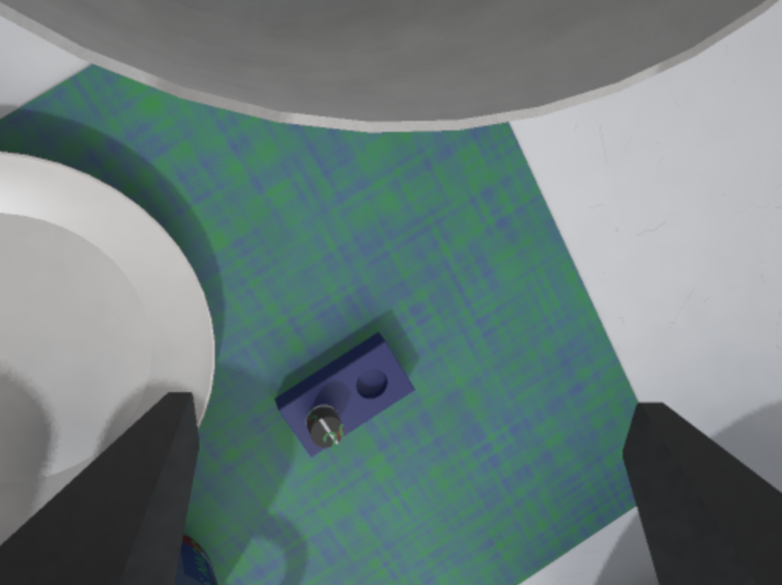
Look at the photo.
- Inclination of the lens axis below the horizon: 64°
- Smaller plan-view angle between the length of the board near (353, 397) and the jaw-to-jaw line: 31°
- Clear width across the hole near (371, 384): 16 mm
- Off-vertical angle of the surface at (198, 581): 4°
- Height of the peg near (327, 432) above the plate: 12 mm
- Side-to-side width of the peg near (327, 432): 16 mm
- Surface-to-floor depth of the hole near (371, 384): 5 mm
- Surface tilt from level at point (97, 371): 0°
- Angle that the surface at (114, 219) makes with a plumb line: 66°
